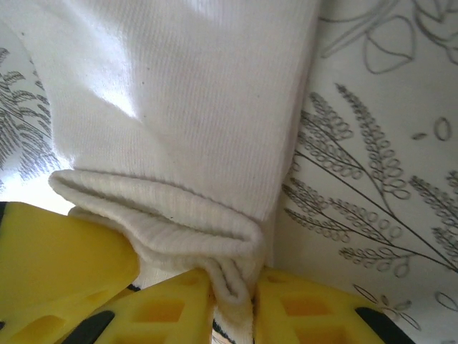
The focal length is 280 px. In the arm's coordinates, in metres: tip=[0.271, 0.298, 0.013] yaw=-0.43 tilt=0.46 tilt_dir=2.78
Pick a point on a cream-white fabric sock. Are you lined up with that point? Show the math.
Cream-white fabric sock: at (175, 94)
Spot straight below the gripper: (234, 278)
Error right in the picture ≈ -0.018 m
Error up in the picture ≈ 0.059 m
Picture right, in the arm's axes = (cos(yaw), sin(yaw)) = (cos(-0.43), sin(-0.43)) = (0.909, -0.417)
Picture up, in the arm's axes = (-sin(yaw), cos(yaw)) = (0.417, 0.909)
Move = error right × picture right + error up × picture up = -0.018 × (0.909, -0.417) + 0.059 × (0.417, 0.909) = (0.008, 0.061) m
Goal = tip + move = (0.271, 0.298) + (0.008, 0.061) = (0.279, 0.359) m
Distance to move = √(0.008² + 0.061²) = 0.062 m
Lined up (within 0.02 m)? 0.062 ≥ 0.02, so no
